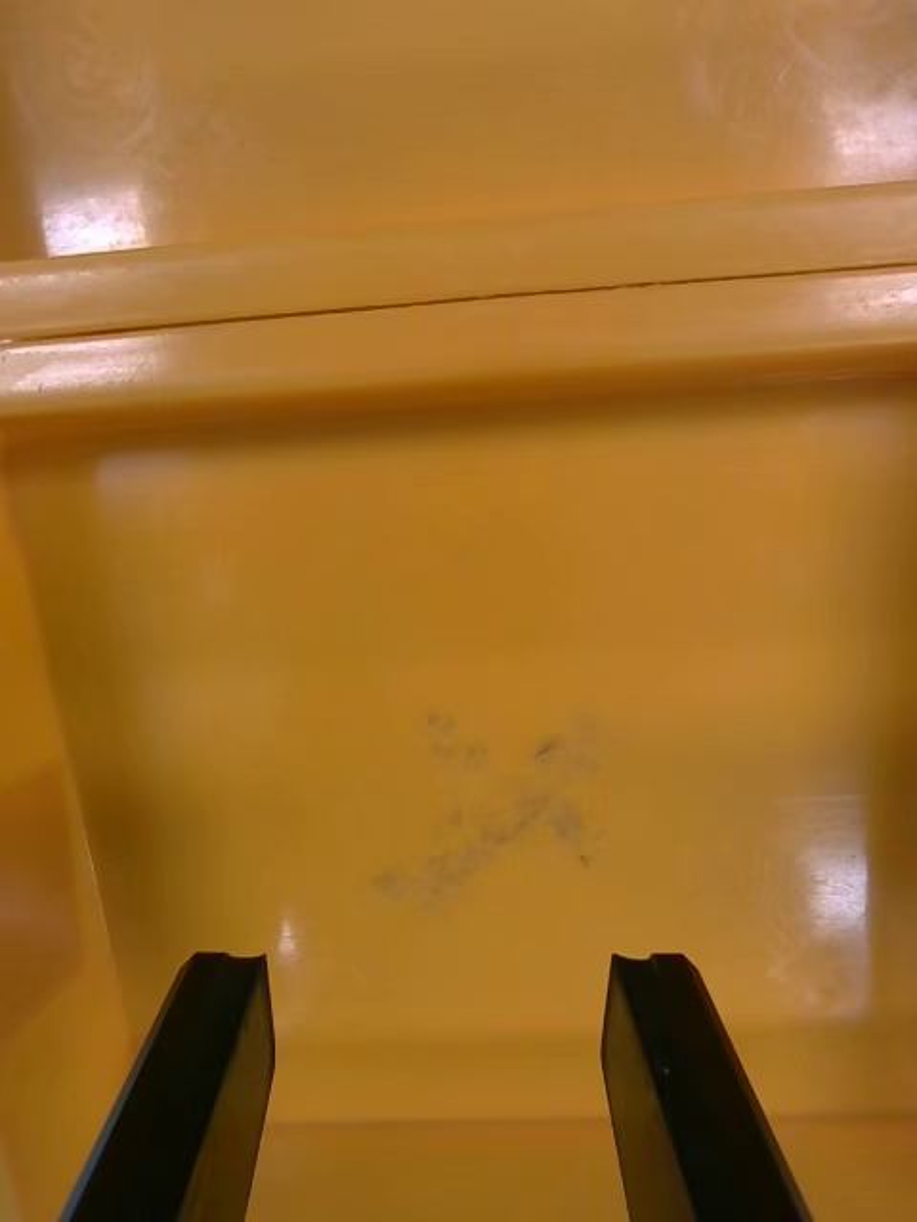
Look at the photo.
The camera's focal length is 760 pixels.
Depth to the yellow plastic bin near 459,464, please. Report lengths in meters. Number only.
0.223
